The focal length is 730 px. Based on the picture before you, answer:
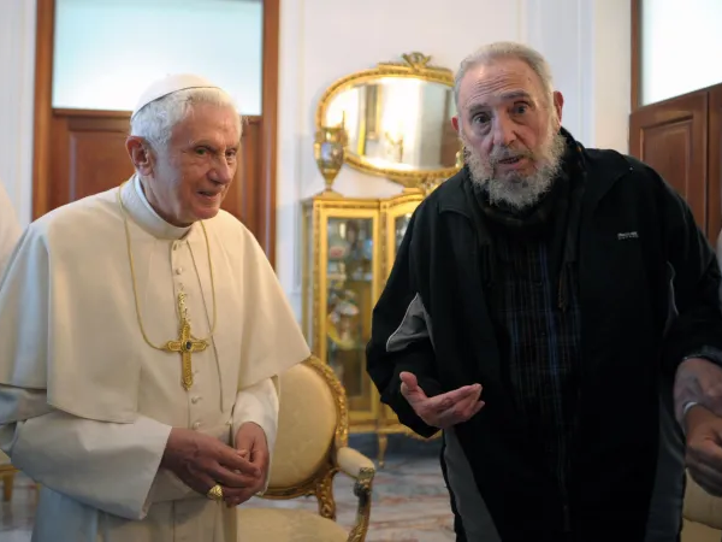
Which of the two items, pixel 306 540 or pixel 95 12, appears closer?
pixel 306 540

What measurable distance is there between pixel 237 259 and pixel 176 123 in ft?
1.40

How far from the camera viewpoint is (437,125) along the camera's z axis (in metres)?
5.76

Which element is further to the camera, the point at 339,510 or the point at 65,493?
the point at 339,510

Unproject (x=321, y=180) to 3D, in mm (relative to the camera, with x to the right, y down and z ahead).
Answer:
(-297, -690, 5568)

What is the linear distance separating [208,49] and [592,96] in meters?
2.85

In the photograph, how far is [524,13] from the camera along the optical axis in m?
5.85

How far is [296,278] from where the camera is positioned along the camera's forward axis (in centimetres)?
548

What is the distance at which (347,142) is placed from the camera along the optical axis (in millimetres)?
5504

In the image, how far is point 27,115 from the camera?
5164 mm

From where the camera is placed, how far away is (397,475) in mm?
4995

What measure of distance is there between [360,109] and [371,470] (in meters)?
3.74

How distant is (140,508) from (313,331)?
3597mm

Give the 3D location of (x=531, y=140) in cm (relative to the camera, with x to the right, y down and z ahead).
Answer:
(37, -28, 158)

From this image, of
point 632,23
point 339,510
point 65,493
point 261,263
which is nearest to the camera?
point 65,493

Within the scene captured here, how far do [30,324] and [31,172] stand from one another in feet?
12.8

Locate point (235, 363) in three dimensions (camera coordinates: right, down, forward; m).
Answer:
(-0.31, 0.23, 1.84)

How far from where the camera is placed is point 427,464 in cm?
529

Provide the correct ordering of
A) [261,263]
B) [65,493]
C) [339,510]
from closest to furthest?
1. [65,493]
2. [261,263]
3. [339,510]

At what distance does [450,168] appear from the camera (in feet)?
18.8

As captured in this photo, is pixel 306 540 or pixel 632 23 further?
pixel 632 23

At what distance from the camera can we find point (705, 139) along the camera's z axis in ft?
14.7

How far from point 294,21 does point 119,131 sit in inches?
60.6
